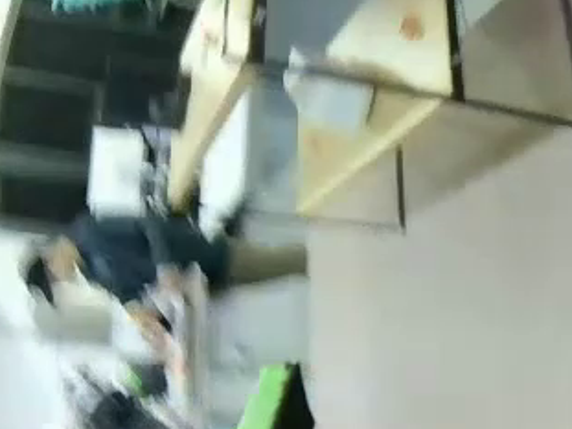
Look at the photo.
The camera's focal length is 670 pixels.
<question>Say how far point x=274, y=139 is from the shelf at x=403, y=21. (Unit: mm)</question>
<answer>1589 mm</answer>
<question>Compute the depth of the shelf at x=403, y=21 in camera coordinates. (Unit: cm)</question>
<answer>60.9 cm</answer>
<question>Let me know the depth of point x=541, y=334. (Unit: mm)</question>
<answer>645 mm</answer>
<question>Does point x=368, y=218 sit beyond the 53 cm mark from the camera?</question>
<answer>Yep</answer>
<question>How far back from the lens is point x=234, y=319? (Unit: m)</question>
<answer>2.570 m</answer>
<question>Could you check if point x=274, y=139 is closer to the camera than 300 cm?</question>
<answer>Yep</answer>
